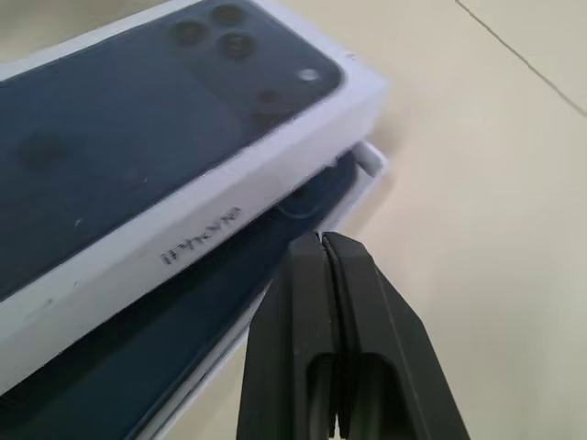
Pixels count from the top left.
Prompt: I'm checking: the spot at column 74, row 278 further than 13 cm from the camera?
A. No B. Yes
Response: A.

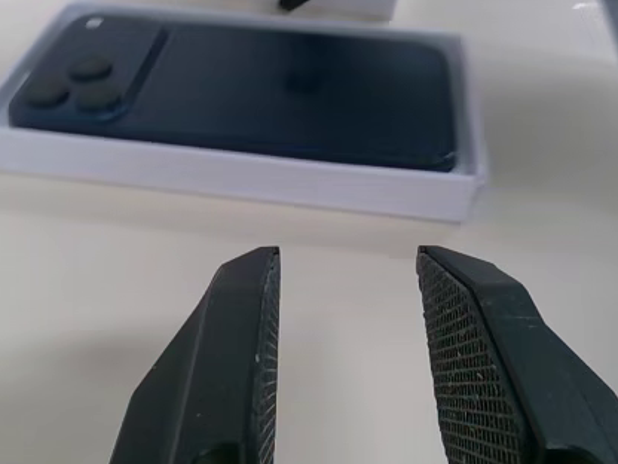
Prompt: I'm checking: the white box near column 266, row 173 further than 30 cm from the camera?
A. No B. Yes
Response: A.

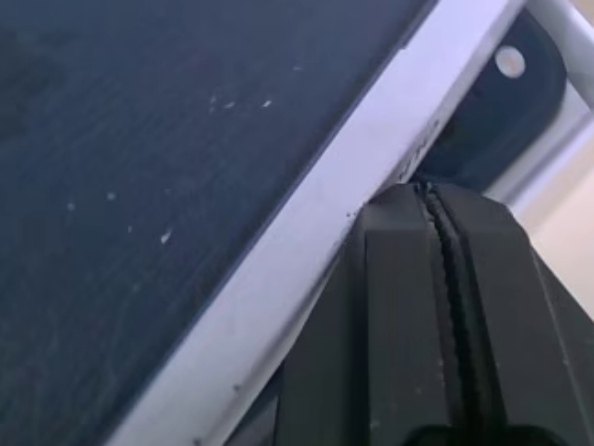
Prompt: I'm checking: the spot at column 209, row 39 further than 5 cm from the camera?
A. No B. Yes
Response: B.

